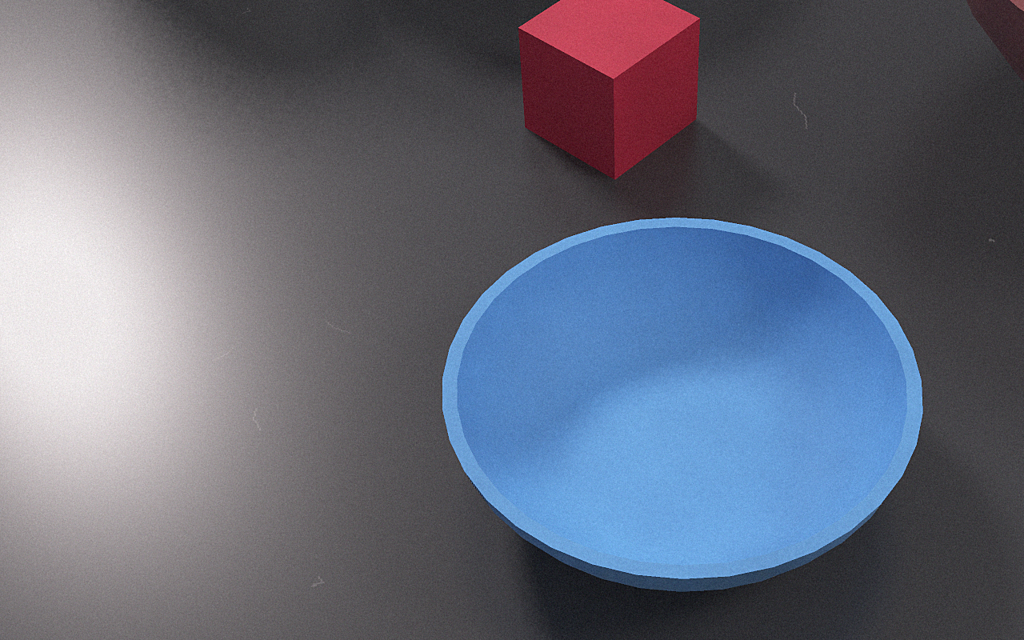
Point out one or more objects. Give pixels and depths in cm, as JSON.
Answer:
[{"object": "block", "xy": [610, 78], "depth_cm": 37.4}]

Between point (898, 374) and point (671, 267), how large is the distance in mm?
59

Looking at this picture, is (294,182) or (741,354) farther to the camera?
(294,182)

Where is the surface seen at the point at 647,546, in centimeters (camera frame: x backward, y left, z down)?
(-31.2, -2.7, 4.5)

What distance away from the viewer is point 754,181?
0.39 metres

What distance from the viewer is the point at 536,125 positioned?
408 mm

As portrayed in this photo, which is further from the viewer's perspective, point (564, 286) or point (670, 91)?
point (670, 91)

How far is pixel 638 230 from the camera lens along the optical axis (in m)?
0.35

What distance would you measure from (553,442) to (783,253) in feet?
0.21

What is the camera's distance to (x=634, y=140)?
394mm

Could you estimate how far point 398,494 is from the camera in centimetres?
33.1

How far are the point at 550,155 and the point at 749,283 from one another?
3.14 inches

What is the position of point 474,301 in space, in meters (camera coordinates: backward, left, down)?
(-0.370, 0.009, -0.004)

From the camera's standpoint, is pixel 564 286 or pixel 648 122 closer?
pixel 564 286

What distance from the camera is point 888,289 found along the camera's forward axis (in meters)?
0.36

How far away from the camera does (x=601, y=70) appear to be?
37.6cm

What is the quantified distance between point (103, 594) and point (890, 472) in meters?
0.16

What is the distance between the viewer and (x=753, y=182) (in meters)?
0.39
